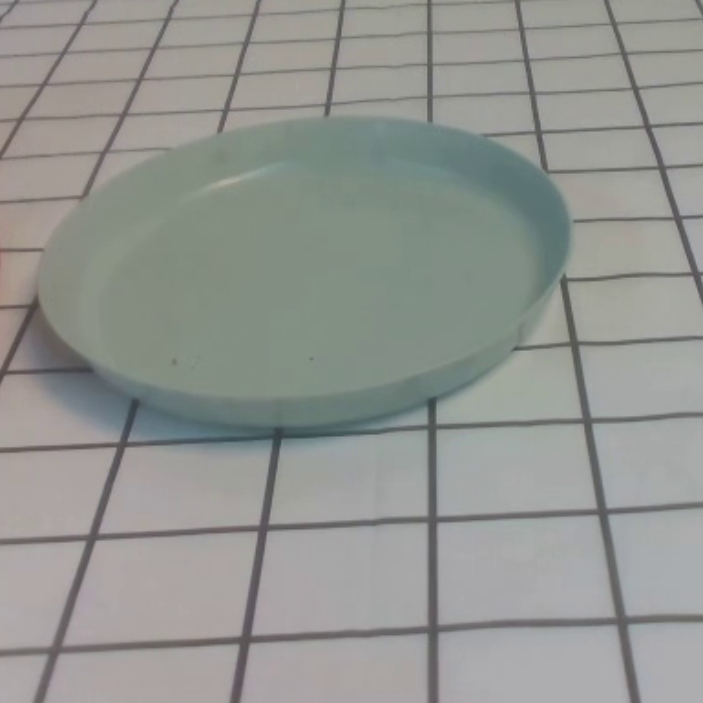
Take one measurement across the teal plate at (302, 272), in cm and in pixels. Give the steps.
True span: about 18.7 cm
Opposite edges: (39, 273), (559, 273)
Span in pixels = 559 - 39 = 520 px
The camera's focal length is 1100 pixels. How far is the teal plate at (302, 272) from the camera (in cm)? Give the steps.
Distance from the camera = focal length * true span / span in pixels = 1100 * 18.7 / 520 = 39.6 cm
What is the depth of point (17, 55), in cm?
58.9
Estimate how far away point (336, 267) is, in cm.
42.7
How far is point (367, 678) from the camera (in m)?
0.288
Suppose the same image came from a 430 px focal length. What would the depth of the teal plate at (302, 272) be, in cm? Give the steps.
Distance from the camera = focal length * true span / span in pixels = 430 * 18.7 / 520 = 15.5 cm
